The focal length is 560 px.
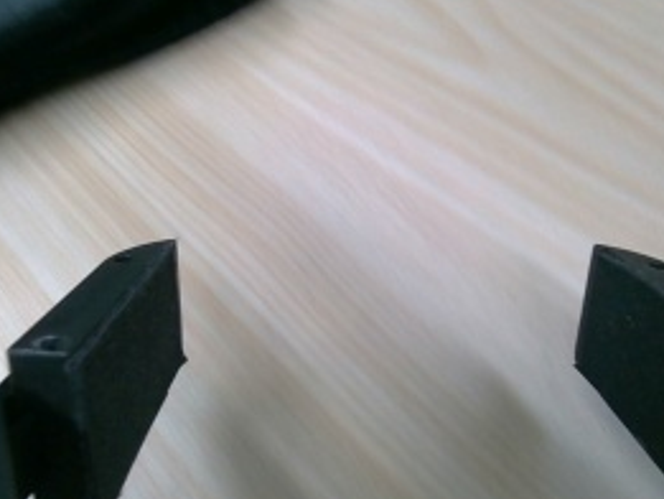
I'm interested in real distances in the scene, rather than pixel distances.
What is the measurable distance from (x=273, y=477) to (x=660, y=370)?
7.2 cm

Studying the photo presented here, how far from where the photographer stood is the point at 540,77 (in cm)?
16.3

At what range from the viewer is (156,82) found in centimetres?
16.1

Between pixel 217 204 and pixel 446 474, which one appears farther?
pixel 217 204

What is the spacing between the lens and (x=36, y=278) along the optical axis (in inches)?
5.18

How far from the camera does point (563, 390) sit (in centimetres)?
12.0

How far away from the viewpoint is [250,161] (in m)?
0.148

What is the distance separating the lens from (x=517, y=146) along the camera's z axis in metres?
0.151

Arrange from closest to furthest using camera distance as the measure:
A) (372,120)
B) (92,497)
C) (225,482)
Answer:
(92,497) → (225,482) → (372,120)

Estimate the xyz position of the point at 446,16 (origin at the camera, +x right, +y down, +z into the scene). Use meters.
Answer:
(0.037, -0.075, 0.175)

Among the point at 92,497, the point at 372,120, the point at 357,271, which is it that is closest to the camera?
the point at 92,497

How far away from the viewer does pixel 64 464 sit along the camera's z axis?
6.3 centimetres

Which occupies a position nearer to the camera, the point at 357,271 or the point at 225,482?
the point at 225,482

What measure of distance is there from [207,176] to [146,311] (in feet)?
0.245

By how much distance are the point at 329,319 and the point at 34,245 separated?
2.97 inches

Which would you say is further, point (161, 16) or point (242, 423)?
point (161, 16)

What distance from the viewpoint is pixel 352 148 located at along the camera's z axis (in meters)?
0.150

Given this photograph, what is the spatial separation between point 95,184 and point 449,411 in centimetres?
10.4

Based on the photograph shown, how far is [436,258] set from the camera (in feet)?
0.441

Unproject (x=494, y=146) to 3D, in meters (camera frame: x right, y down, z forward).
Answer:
(0.044, -0.028, 0.151)

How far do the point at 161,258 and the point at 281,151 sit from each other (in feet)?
0.243

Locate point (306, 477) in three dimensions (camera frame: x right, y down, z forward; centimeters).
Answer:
(-0.5, 4.5, 11.1)

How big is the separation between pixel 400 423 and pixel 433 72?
0.335 feet
